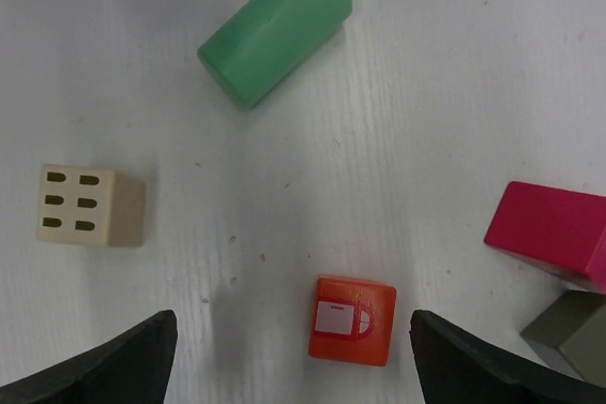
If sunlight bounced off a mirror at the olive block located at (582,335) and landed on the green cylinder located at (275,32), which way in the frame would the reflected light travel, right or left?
left
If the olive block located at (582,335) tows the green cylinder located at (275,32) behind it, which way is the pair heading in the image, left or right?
right
